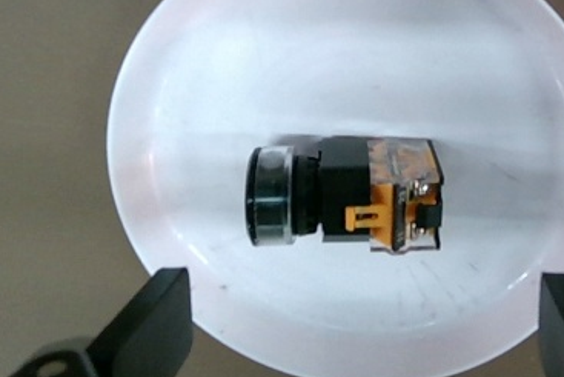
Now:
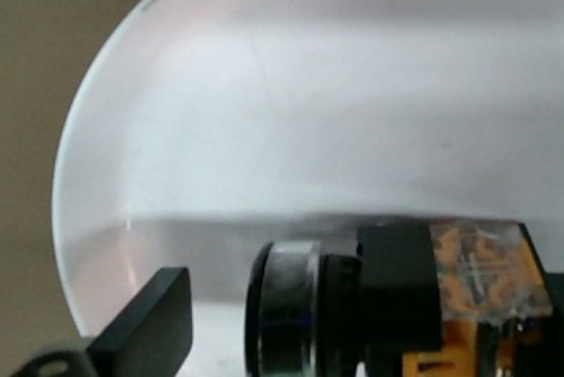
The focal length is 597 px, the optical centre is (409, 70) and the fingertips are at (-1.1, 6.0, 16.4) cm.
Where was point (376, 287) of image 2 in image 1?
[329, 168]
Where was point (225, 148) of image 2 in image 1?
[225, 87]
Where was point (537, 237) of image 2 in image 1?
[437, 147]
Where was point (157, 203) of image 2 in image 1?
[175, 126]
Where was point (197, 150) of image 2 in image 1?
[206, 88]
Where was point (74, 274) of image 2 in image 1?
[117, 170]
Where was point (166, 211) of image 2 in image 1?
[181, 131]
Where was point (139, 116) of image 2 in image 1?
[167, 65]
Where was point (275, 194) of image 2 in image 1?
[259, 121]
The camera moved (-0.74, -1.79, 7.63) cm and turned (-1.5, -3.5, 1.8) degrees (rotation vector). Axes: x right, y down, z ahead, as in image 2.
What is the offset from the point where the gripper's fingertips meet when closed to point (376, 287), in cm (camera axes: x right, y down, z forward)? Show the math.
Match in image 1: (329, 168)
Lens distortion: small
With the camera's turn undone = (329, 168) rotated by (1.5, 3.5, -1.8) degrees = (369, 153)
Shift in y = 153 − 287 = -134 px
Pixels from centre = 153 − 70 = 83 px
Depth = (focal length × move down − pixels from centre × move ahead) / shift = (597 × (-1.79) − 83 × 7.63) / (-134) = (-1068.63 − 633.29) / (-134) = -1701.92 / (-134) = 12.7 cm
Right of the camera = (x − centre x) × depth / focal length = (376 − 409) × 12.7 / 597 = -0.7 cm
Down from the camera = (y − centre y) × depth / focal length = (287 − 70) × 12.7 / 597 = 4.6 cm
From the fingertips = (right, down, depth) − fingertips = (-0.7, 4.6, 12.7) − (-1.1, 6.0, 16.4) = (0.4, -1.4, -3.7) cm
Between the fingers? maybe
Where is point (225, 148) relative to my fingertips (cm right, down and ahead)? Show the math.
Match in image 1: (225, 87)
Lens distortion: small
With the camera's turn undone = (225, 87) rotated by (1.5, 3.5, -1.8) degrees = (265, 76)
Shift in y = 76 − 148 = -72 px
Pixels from centre = 76 − 70 = 6 px
Depth = (focal length × move down − pixels from centre × move ahead) / shift = (597 × (-1.79) − 6 × 7.63) / (-72) = (-1068.63 − 45.78) / (-72) = -1114.41 / (-72) = 15.5 cm
Right of the camera = (x − centre x) × depth / focal length = (225 − 409) × 15.5 / 597 = -4.8 cm
Down from the camera = (y − centre y) × depth / focal length = (148 − 70) × 15.5 / 597 = 2.0 cm
From the fingertips = (right, down, depth) − fingertips = (-4.8, 2.0, 15.5) − (-1.1, 6.0, 16.4) = (-3.7, -4.0, -0.9) cm
Between the fingers? no
